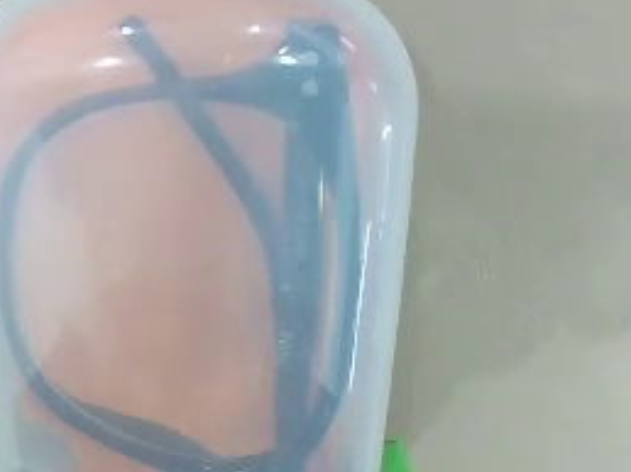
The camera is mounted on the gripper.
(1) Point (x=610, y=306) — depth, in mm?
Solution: 165 millimeters
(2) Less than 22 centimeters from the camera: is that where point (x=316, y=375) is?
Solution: Yes
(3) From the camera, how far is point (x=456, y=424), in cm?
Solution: 16.6 centimeters
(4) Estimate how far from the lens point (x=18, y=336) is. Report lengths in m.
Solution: 0.110 meters
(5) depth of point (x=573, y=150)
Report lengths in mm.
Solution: 152 millimeters
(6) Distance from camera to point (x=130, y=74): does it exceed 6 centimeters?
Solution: Yes
